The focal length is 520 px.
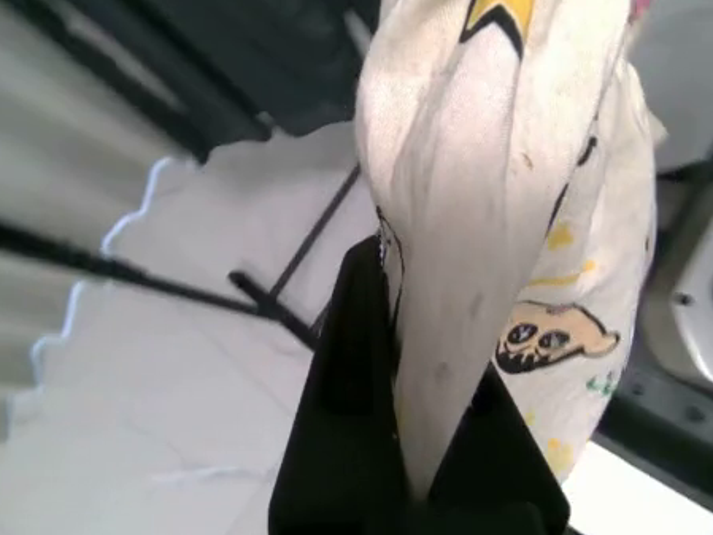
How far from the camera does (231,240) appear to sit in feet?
4.31

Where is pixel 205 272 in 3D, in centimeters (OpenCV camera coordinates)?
(-39.1, 1.3, 132.0)

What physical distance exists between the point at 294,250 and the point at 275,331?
0.649 ft

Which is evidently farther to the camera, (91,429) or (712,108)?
(91,429)

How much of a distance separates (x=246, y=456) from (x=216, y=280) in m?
0.44

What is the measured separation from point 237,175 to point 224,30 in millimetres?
716

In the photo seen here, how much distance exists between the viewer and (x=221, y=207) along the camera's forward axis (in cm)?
135.5

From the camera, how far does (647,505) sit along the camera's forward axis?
28.5 centimetres

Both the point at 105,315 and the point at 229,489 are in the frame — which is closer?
the point at 229,489

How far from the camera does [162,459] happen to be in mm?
1220

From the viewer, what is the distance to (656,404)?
317 mm

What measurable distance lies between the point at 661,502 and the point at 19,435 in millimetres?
1632

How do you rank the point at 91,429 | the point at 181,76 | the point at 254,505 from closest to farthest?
1. the point at 181,76
2. the point at 254,505
3. the point at 91,429

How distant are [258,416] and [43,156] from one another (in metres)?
0.81

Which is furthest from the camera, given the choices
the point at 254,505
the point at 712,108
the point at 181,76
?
the point at 254,505

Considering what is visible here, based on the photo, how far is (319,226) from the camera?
122.1cm

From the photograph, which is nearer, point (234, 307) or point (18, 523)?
point (234, 307)

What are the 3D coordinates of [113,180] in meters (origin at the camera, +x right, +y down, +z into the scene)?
(-0.665, -0.239, 1.380)

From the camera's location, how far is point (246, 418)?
1166 millimetres

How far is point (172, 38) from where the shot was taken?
0.66 m

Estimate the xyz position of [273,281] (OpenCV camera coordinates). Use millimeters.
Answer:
(-199, 35, 1231)

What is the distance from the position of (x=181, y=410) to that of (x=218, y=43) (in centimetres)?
89.0

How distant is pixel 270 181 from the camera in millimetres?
1312
